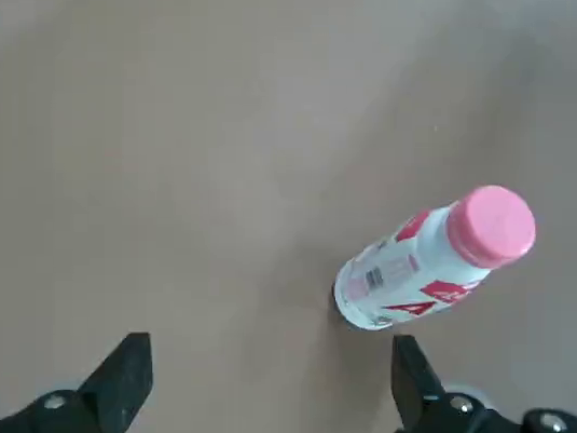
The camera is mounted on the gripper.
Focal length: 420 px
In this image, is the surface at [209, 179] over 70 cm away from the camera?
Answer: No
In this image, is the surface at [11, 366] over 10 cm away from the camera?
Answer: Yes
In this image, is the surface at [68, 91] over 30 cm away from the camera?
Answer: Yes
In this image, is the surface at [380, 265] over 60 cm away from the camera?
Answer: No
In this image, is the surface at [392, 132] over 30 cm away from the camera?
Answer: Yes
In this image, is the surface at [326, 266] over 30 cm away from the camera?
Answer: Yes
